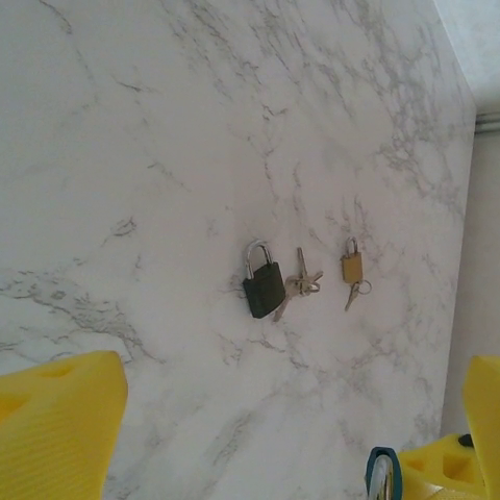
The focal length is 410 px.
Query: The black padlock at (263, 283): move left or right to align with the gripper?
Result: right
Query: Hey, is the small brass padlock at (352, 267) off to the left of your fingertips? Return a boolean.
Result: false
